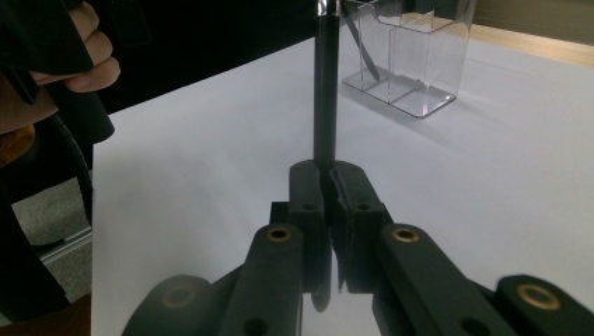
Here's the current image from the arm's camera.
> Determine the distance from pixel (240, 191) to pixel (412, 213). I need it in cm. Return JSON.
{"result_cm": 14.4}
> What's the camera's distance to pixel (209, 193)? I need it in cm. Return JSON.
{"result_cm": 27.8}
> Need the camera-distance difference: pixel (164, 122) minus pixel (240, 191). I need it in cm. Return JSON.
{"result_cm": 12.5}
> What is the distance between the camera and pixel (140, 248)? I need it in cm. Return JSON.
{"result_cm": 24.5}
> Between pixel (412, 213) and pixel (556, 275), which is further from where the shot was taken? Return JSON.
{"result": "pixel (412, 213)"}
